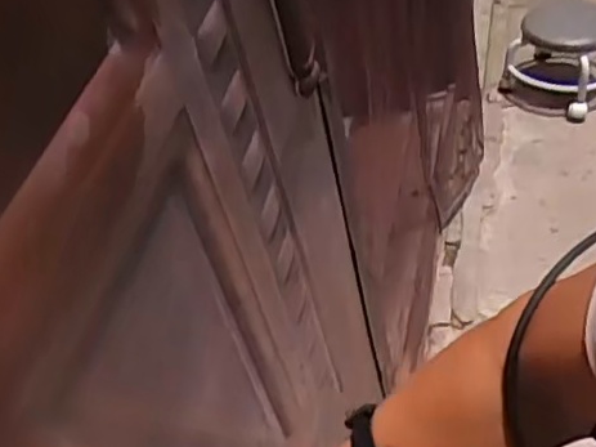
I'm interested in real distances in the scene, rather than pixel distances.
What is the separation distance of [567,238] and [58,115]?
5.233ft

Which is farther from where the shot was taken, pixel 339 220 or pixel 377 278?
pixel 377 278

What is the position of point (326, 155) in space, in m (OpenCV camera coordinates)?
(0.034, -0.082, 0.921)

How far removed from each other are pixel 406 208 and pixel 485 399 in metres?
1.428

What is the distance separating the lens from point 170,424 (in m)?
0.611

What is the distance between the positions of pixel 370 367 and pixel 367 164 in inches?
22.30

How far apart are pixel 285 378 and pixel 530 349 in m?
0.492

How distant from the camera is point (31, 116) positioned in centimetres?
51.3

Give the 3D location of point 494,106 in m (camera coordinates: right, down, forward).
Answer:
(0.602, -0.359, 2.349)

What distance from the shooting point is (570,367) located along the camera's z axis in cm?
38.5

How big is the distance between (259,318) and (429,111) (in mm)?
1637

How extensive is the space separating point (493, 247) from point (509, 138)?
41.6 cm

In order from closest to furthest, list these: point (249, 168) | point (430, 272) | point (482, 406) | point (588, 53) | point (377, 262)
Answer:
point (482, 406) < point (249, 168) < point (377, 262) < point (430, 272) < point (588, 53)

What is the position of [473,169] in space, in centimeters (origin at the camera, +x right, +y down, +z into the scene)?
(46.3, -14.4, 203.8)

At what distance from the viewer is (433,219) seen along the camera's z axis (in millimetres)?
1902

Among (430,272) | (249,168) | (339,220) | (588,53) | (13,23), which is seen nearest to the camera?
(13,23)

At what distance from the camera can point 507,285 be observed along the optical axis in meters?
1.782

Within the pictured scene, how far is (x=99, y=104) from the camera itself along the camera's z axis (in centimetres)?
48.2

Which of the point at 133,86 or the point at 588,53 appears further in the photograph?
the point at 588,53

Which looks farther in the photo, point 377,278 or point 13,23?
point 377,278

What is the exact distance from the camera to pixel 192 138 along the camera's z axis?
0.597 m

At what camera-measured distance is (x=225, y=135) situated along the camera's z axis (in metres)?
0.657

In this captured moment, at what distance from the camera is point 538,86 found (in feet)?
7.170
